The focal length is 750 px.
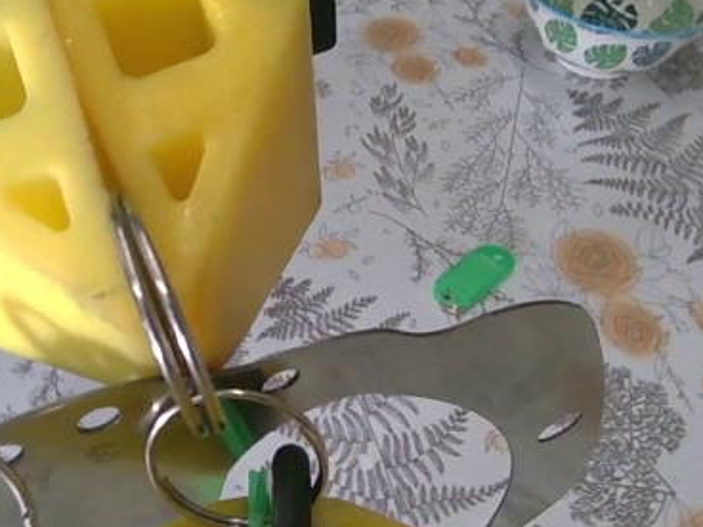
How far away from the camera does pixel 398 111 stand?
1.495 feet

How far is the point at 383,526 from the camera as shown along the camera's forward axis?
8.3 cm

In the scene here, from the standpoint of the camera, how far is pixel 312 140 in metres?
0.082

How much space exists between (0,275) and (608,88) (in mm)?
469

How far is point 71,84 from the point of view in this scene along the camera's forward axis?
0.065 meters

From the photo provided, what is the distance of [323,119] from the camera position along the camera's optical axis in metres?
0.448

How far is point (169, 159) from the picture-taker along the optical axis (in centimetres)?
6.7

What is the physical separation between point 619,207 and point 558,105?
8.6 cm

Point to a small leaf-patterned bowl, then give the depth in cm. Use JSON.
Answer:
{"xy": [617, 39], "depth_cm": 42.7}

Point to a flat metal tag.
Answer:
(457, 371)

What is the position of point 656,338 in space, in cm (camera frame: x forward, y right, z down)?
(35.9, 13.9, 3.5)

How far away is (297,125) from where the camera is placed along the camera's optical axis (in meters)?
0.077

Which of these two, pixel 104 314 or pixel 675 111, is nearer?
pixel 104 314

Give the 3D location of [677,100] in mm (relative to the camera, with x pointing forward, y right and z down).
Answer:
(473, 196, -99)

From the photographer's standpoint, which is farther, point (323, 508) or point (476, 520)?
point (476, 520)

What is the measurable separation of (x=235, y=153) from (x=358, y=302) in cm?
29.7

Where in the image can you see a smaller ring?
(149,463)

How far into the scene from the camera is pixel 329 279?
371mm

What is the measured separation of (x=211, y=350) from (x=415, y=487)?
10.01 inches

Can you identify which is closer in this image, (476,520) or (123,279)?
(123,279)
